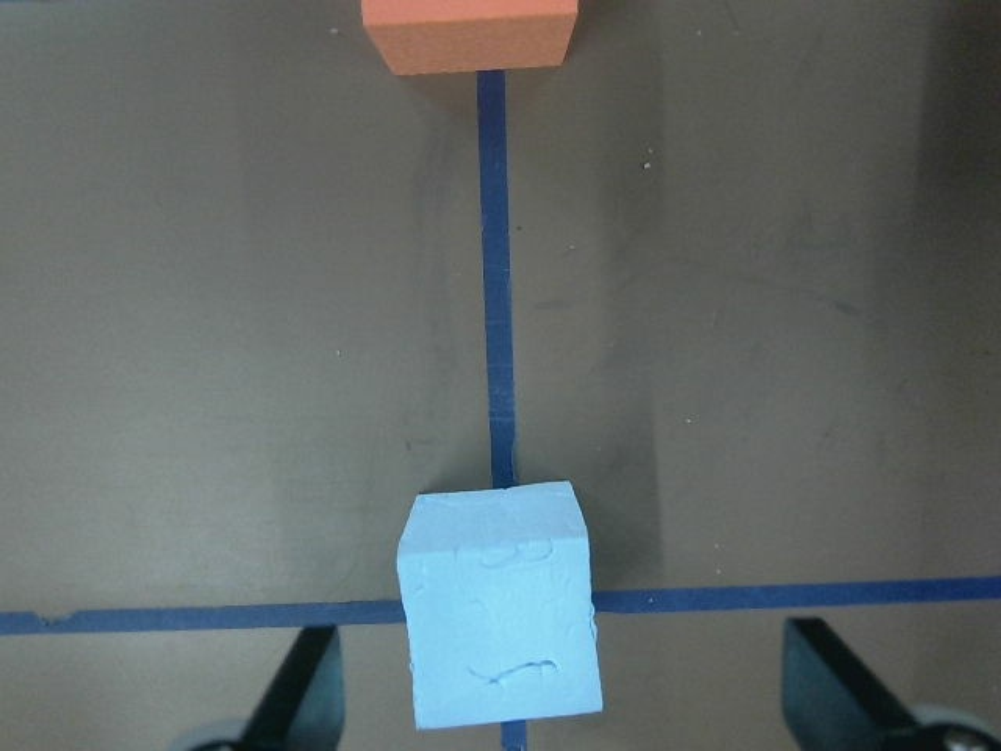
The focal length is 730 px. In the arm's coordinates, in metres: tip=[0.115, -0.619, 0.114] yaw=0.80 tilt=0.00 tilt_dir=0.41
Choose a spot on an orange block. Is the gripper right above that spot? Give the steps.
Orange block: at (423, 35)
Spot straight below the gripper: (541, 538)
Gap right in the image: about -0.032 m
Gap up in the image: about 0.153 m
Image right, in the arm's axes = (cos(yaw), sin(yaw)) = (cos(0.80), sin(0.80)) = (0.697, 0.717)
Image up, in the arm's axes = (-sin(yaw), cos(yaw)) = (-0.717, 0.697)
Move = gap right * image right + gap up * image up = -0.032 * (0.697, 0.717) + 0.153 * (-0.717, 0.697) = (-0.132, 0.084) m
Goal = tip + move = (0.115, -0.619) + (-0.132, 0.084) = (-0.017, -0.535) m
Distance to move = sqrt((-0.132)^2 + 0.084^2) = 0.156 m
Lined up (within 0.02 m)? 0.156 >= 0.02, so no
